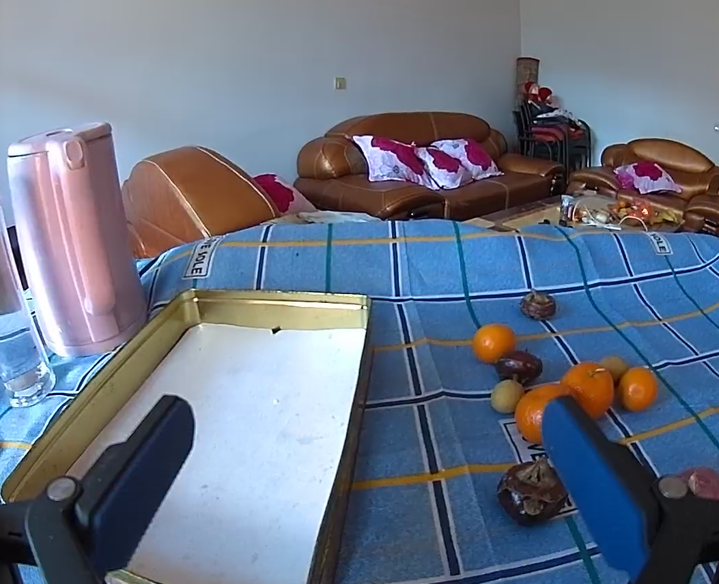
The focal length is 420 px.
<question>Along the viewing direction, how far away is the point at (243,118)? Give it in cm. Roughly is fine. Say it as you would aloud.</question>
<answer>Two hundred forty-three centimetres.</answer>
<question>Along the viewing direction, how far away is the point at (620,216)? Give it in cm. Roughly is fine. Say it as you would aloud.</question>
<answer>One hundred seventy-five centimetres.</answer>
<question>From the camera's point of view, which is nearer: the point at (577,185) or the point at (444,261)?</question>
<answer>The point at (444,261).</answer>
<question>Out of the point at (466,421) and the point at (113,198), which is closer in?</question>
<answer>The point at (466,421).</answer>
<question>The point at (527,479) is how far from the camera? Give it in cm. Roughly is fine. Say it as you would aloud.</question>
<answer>Twenty-one centimetres.</answer>
